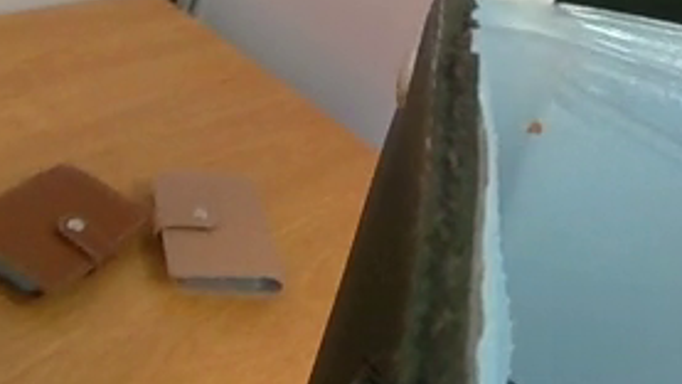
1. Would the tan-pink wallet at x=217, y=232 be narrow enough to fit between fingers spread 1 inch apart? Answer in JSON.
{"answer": false}
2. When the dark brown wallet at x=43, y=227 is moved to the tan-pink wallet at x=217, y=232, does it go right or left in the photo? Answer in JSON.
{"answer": "right"}
